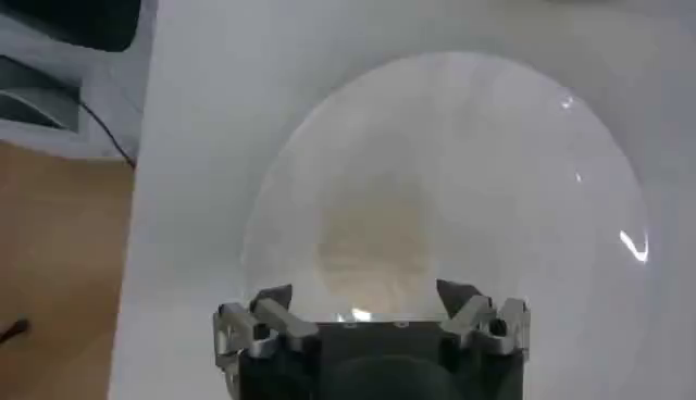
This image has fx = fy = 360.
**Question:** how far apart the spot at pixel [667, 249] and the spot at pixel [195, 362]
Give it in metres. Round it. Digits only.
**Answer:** 0.40

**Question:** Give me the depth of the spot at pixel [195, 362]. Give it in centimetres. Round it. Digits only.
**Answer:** 25

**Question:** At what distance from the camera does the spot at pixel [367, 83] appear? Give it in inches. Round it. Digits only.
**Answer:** 10

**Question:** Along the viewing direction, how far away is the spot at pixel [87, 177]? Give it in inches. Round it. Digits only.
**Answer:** 38

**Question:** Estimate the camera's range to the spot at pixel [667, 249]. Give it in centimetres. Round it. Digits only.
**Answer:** 31

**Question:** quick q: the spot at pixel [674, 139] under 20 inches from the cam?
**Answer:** Yep

